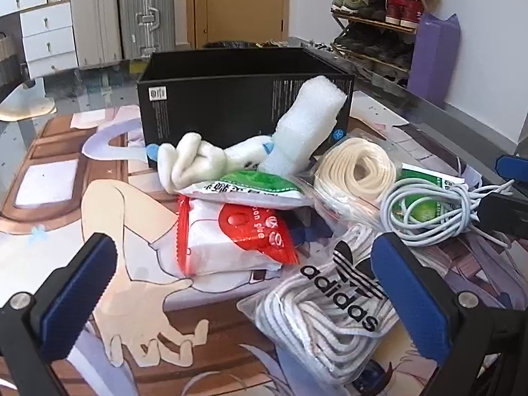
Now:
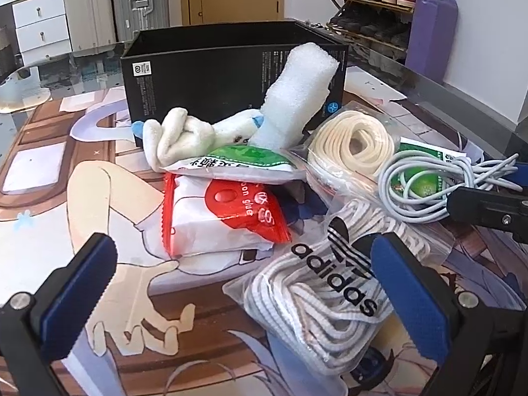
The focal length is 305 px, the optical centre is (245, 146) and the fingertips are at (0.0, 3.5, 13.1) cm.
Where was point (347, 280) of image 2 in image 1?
[351, 299]
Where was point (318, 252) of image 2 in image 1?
[325, 273]
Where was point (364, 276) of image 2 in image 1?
[366, 296]
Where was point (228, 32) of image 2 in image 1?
[239, 58]
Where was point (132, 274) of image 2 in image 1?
[148, 291]
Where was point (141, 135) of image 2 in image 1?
[156, 158]
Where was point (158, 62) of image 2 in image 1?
[173, 88]
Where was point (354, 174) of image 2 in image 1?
[358, 200]
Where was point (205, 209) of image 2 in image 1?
[219, 231]
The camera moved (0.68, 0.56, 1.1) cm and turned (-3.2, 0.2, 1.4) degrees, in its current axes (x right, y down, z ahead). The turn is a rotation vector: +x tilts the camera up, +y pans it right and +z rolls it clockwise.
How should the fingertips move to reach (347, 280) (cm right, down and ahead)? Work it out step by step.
In image 1: (351, 299)
Lens distortion: too large to triangulate
Depth: about 11.1 cm
Right of the camera: about 4.2 cm
Down from the camera: about 5.5 cm
From the fingertips = (right, down, depth) - fingertips = (4.2, 5.5, 11.1) - (0.0, 3.5, 13.1) = (4.2, 2.0, -2.0) cm
Between the fingers? maybe
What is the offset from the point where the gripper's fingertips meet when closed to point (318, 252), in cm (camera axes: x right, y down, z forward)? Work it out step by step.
In image 1: (325, 273)
Lens distortion: too large to triangulate
Depth: about 12.3 cm
Right of the camera: about 3.2 cm
Down from the camera: about 4.6 cm
From the fingertips = (right, down, depth) - fingertips = (3.2, 4.6, 12.3) - (0.0, 3.5, 13.1) = (3.2, 1.1, -0.8) cm
Between the fingers? maybe
